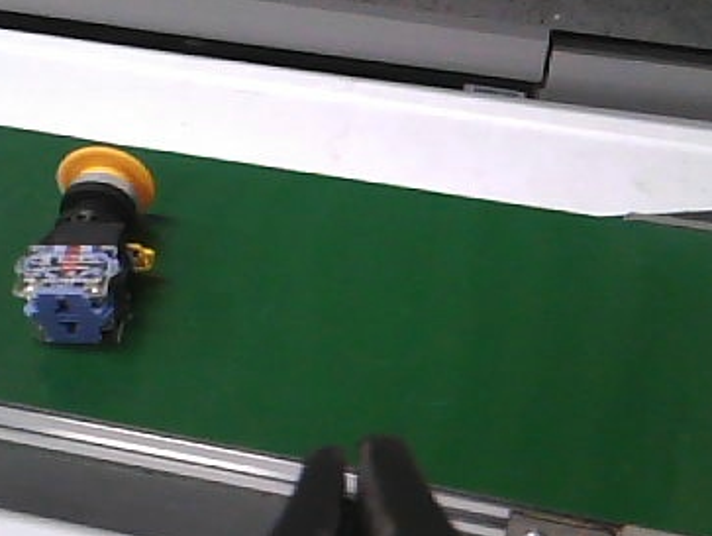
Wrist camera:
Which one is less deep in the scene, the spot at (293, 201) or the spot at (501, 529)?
spot at (501, 529)

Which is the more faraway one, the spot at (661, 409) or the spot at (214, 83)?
spot at (214, 83)

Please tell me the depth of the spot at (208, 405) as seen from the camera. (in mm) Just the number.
335

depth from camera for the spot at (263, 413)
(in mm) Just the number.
334

